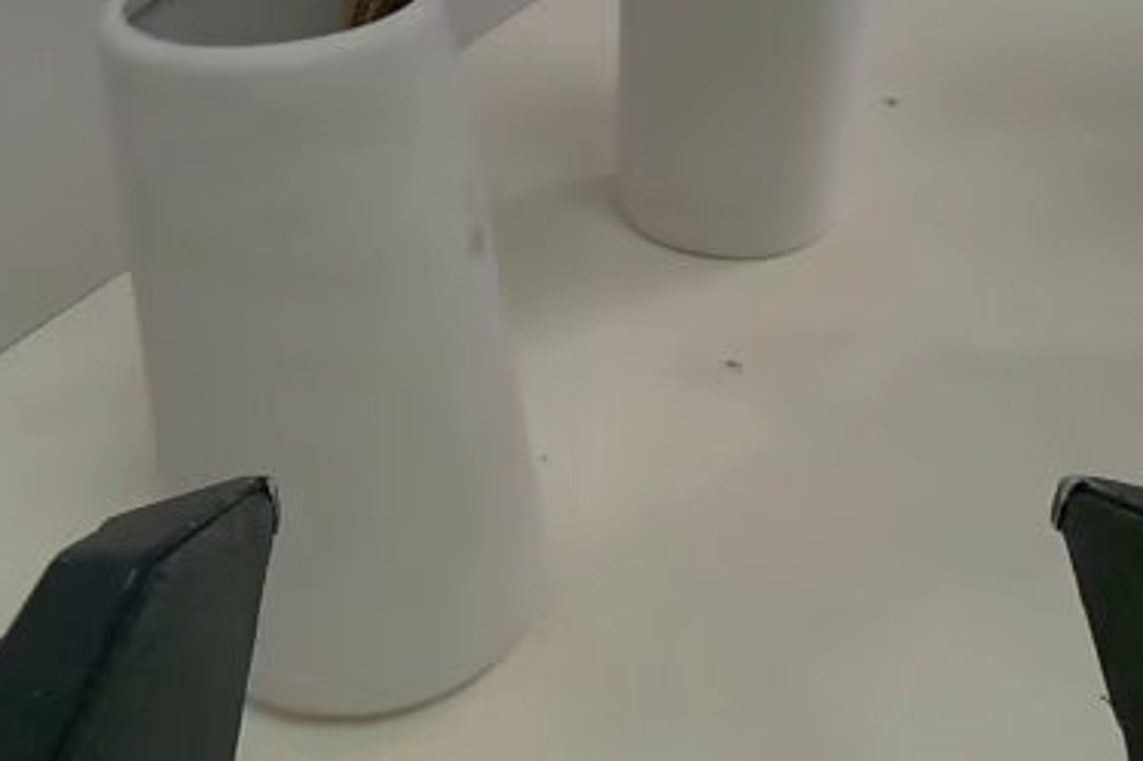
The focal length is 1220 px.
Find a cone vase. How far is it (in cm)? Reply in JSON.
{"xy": [337, 328], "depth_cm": 19.9}
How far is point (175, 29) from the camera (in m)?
0.202
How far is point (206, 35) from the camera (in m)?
0.208
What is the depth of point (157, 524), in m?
0.087
